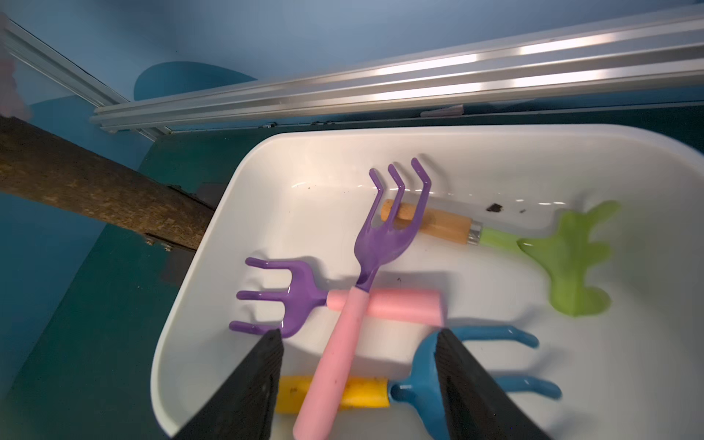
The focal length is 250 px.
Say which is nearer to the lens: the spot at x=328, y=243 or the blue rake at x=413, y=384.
blue rake at x=413, y=384
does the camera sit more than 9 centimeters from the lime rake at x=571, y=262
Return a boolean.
true
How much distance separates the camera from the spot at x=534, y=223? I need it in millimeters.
204
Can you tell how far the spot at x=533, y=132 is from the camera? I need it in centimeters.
16.9
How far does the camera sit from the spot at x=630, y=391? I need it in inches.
5.9
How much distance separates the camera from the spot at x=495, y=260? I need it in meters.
0.209
